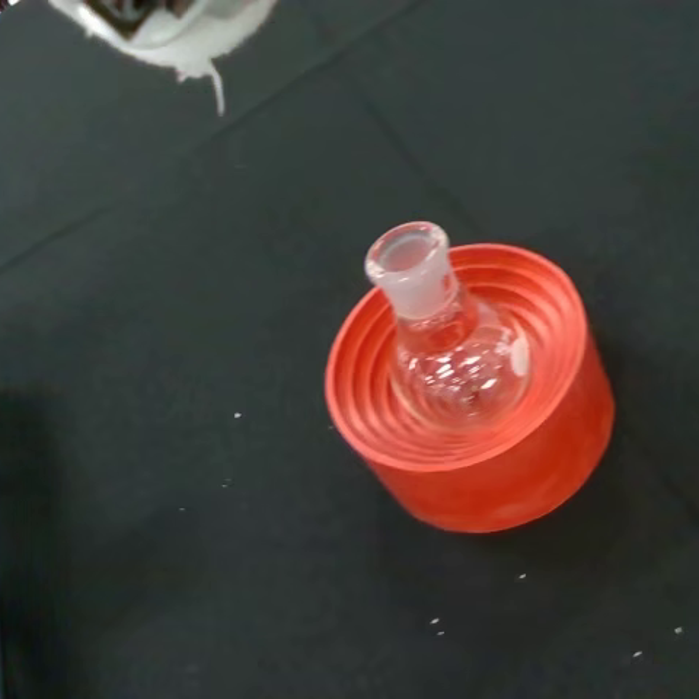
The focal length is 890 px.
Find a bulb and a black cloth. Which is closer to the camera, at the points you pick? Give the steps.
Bulb: at (459, 374), depth ≈ 30.0 cm
Black cloth: at (141, 258), depth ≈ 49.3 cm
Comparison: 30.0 < 49.3
Answer: bulb
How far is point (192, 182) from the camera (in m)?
0.515
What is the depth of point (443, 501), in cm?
30.3
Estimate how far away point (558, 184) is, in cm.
40.1
